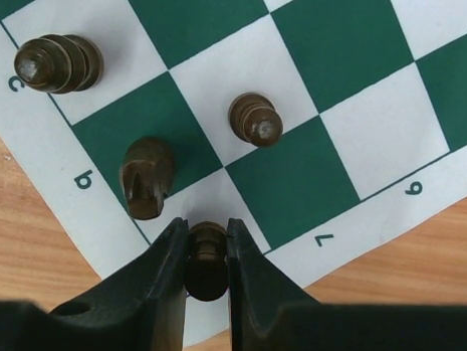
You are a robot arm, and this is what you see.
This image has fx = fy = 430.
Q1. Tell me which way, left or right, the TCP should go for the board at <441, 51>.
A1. Right

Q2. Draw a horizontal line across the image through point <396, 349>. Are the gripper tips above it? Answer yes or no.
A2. Yes

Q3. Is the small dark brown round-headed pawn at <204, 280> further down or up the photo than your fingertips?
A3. Down

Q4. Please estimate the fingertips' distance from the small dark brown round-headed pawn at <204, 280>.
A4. 28 mm

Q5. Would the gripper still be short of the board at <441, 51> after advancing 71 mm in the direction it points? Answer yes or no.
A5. No

